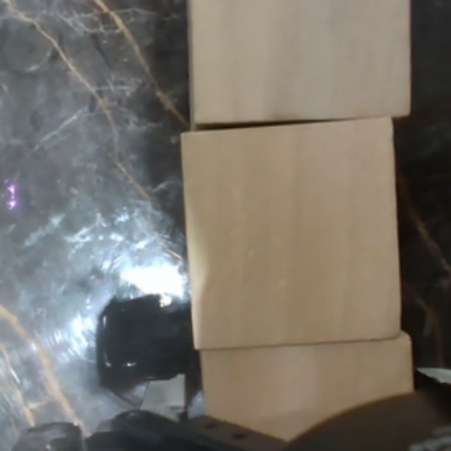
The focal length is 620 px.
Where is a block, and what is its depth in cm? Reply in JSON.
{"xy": [286, 183], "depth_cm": 16.7}
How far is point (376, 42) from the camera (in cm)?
16.5
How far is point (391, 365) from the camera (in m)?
0.171
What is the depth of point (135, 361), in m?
0.229
